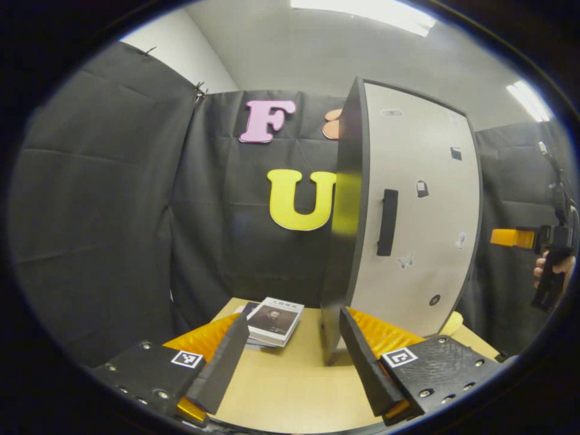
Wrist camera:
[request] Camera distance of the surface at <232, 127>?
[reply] about 93.7 centimetres
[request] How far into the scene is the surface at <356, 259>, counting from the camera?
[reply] about 39.1 centimetres
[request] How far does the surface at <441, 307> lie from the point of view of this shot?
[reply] about 38.2 centimetres
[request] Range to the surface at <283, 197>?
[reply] about 92.0 centimetres
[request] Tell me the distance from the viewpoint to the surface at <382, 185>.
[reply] about 37.6 centimetres
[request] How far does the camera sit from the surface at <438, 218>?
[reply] about 36.8 centimetres
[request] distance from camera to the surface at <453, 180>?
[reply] about 35.7 centimetres
